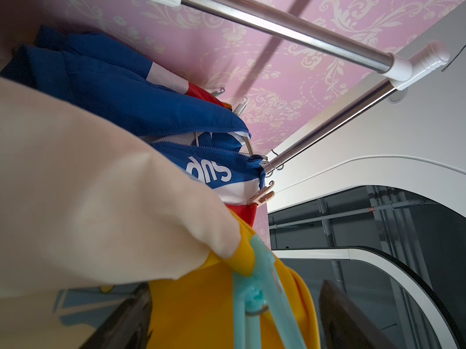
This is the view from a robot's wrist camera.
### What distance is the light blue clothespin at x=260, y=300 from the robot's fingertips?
Measured from the fingertips, the light blue clothespin at x=260, y=300 is 1.1 cm away.

